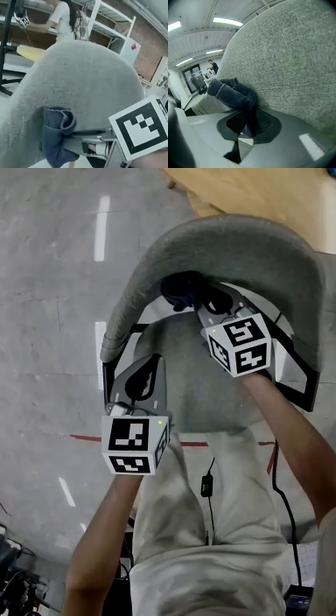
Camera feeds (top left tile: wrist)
The direct distance between the cloth at pixel column 56, row 136 and pixel column 122, row 148 works out to 0.4 feet.
The z-distance from the camera to the cloth at pixel column 56, row 136 is 0.7 feet.
Measured in 3D, the distance from pixel column 140, row 70 to pixel column 142, row 36 is 3.4 feet.
